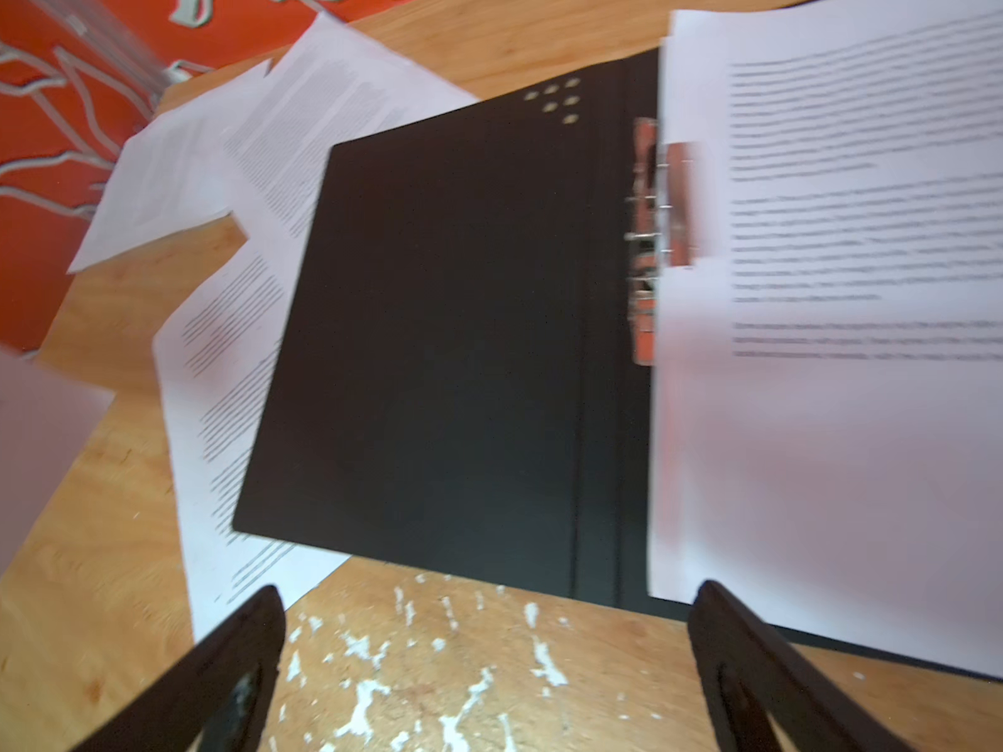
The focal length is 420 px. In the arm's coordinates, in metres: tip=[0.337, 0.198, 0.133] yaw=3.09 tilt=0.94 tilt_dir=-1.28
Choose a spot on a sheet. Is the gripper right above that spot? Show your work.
Sheet: pixel (879, 433)
Spot straight below the gripper: (593, 577)
Gap right in the image ≈ 0.118 m
Gap up in the image ≈ 0.049 m
Image right, in the arm's axes = (cos(yaw), sin(yaw)) = (cos(3.09), sin(3.09)) = (-0.999, 0.052)
Image up, in the arm's axes = (-sin(yaw), cos(yaw)) = (-0.052, -0.999)
Move = gap right × image right + gap up × image up = 0.118 × (-0.999, 0.052) + 0.049 × (-0.052, -0.999) = (-0.120, -0.043) m
Target = tip + move = (0.337, 0.198) + (-0.120, -0.043) = (0.217, 0.155) m
Length of the move = √((-0.120)² + (-0.043)²) = 0.127 m
Lined up (within 0.02 m)? 0.127 ≥ 0.02, so no
